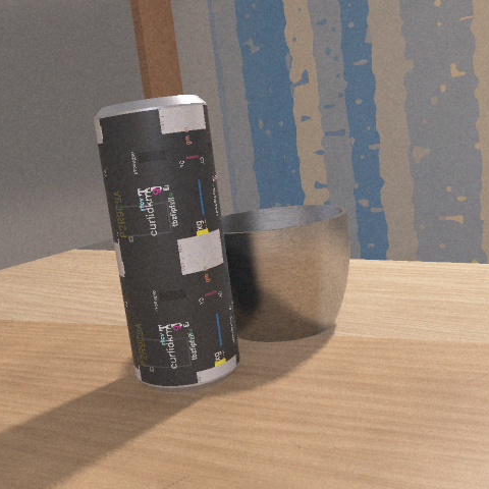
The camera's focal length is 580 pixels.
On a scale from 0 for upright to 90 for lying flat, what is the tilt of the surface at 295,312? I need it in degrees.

17

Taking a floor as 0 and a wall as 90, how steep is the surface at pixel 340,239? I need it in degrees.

88

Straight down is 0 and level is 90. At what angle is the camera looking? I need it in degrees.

79

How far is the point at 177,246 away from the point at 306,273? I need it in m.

0.081

